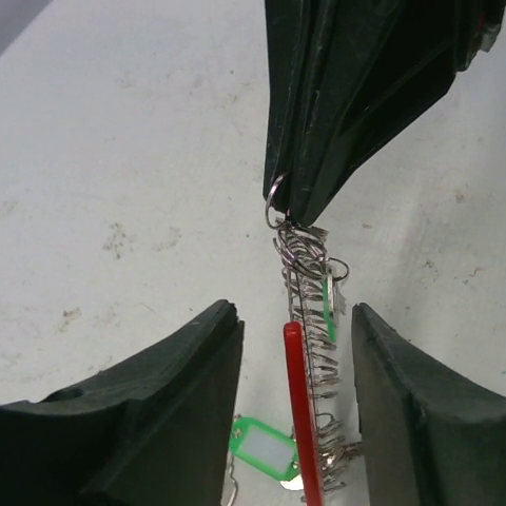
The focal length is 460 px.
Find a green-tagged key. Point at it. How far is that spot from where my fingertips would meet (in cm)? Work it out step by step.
Where the fingertips would meet: at (292, 310), depth ≈ 14.9 cm
Green-tagged key: at (263, 447), depth ≈ 25.8 cm
Forward = object depth - fingertip depth = 25.8 - 14.9 = 10.9 cm
Right of the fingertips ≈ -2.1 cm
Down from the fingertips ≈ 9.0 cm
Distance = sqrt(forward^2 + right^2 + down^2) = sqrt(10.9^2 + (-2.1)^2 + 9.0^2) = 14.3 cm
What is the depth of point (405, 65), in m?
0.146
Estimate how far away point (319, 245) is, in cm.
17.2
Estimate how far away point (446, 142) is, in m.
0.339
